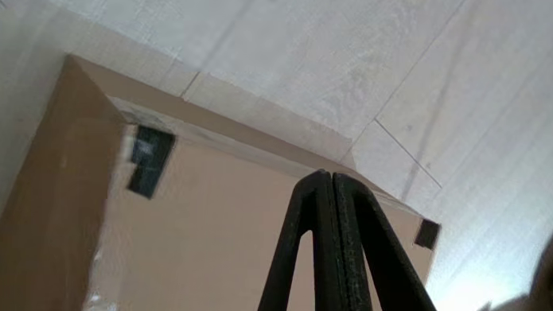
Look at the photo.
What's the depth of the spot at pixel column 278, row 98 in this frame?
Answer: 18.7 inches.
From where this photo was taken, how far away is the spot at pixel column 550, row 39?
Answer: 26.6 inches.
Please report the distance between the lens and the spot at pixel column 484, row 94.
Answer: 25.6 inches.
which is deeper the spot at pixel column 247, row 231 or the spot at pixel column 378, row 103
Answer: The spot at pixel column 378, row 103.
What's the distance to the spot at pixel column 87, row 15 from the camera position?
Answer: 14.3 inches.
